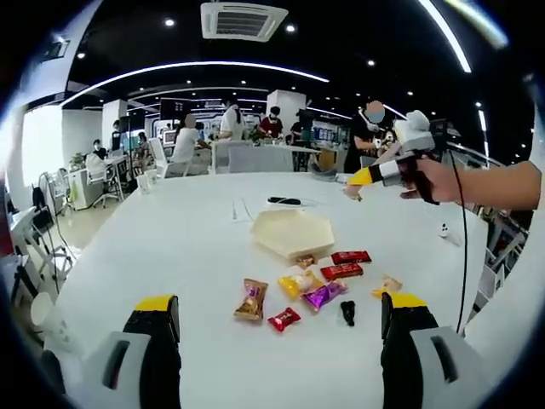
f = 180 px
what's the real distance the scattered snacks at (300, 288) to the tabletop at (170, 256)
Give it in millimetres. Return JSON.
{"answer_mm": 286}
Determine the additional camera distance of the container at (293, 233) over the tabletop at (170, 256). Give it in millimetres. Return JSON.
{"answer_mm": 127}
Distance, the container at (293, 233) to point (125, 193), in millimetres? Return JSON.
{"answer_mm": 3794}
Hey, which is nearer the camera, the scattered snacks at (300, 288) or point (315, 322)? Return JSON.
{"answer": "point (315, 322)"}
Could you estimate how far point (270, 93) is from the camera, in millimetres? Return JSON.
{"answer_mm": 5483}
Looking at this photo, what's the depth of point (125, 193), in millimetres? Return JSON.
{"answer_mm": 2646}
